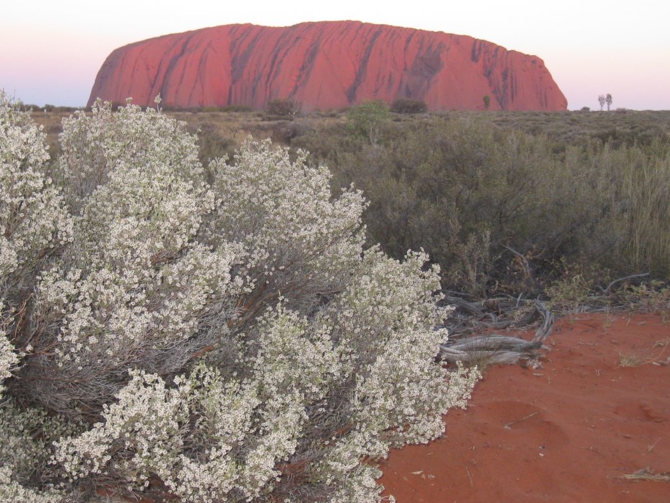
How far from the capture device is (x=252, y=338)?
10.8 ft

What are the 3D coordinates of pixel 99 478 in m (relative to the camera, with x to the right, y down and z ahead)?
(-1.09, 1.04, 2.64)

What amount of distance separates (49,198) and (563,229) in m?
5.23

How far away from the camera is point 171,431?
2377mm

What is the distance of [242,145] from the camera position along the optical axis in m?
3.93

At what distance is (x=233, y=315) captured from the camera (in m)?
3.08

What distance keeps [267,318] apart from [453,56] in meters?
65.6

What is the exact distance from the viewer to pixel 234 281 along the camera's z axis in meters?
2.83

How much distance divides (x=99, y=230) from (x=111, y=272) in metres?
0.48

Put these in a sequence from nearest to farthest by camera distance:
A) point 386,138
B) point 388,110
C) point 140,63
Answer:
1. point 386,138
2. point 388,110
3. point 140,63

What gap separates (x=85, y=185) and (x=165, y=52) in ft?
218

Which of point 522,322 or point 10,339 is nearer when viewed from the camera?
point 10,339

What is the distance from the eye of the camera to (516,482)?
3.12 meters

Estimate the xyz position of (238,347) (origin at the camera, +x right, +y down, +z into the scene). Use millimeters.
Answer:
(-515, 512, 3075)

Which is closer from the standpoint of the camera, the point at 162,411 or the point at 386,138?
the point at 162,411

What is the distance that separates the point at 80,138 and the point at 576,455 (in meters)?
3.53

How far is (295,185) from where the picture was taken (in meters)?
3.52

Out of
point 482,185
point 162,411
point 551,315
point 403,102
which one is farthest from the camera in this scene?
point 403,102

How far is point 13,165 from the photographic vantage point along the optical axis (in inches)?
101

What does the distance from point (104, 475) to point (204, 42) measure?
67.2 meters

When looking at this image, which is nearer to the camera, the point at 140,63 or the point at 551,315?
the point at 551,315

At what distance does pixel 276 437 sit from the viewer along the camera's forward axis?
2346 mm

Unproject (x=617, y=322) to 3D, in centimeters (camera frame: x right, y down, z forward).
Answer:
(250, 63, 516)
